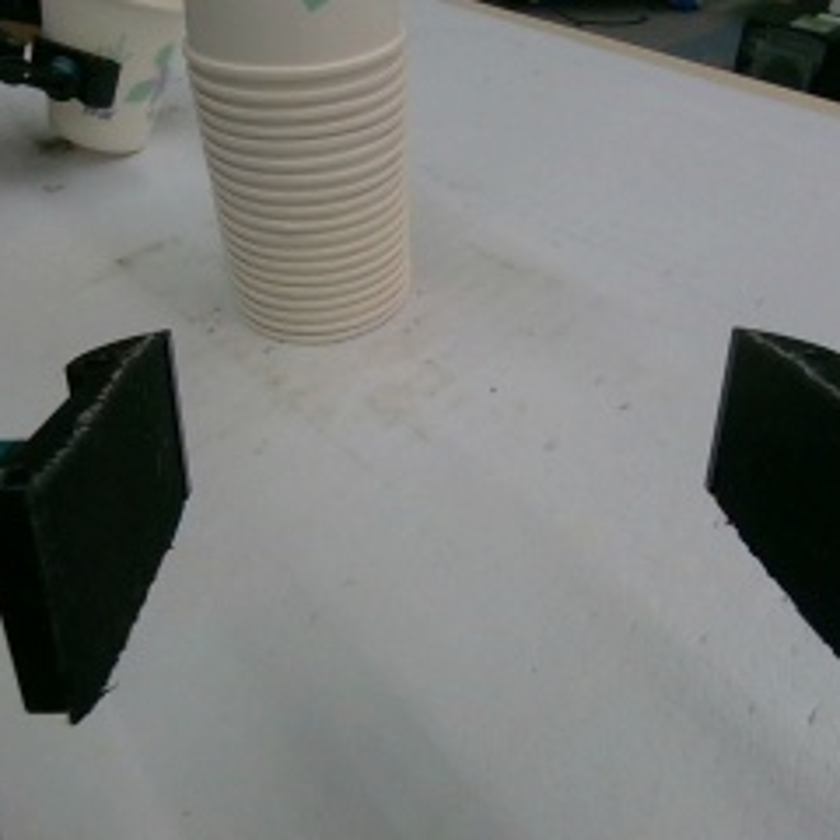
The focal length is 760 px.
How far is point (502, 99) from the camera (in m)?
0.45
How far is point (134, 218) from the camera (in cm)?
36.5
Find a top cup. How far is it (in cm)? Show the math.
Location: (250, 43)
Opposite edges: (187, 33), (400, 33)
Apparent size = 400 − 187 = 213 px
Physical size ≈ 6.5 cm
Distance from the camera = focal length × physical size ÷ apparent size = 760 × 6.5 ÷ 213 = 23.2 cm
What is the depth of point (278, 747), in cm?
17.9
